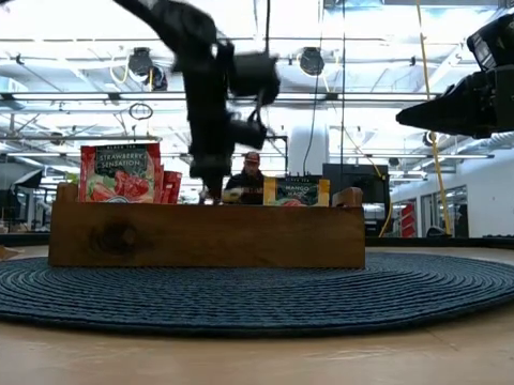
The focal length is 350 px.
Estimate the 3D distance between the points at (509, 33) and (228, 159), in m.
0.324
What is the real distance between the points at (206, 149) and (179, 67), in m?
0.114
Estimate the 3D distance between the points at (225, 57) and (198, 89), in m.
0.065
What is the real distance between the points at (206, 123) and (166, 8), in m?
0.161
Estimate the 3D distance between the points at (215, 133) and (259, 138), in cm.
6.3
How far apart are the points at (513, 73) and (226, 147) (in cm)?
34.4
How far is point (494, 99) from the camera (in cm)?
28.9
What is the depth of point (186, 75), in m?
0.470
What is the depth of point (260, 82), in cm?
49.4
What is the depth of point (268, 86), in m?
0.501
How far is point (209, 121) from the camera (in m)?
0.487
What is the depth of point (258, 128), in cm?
52.1
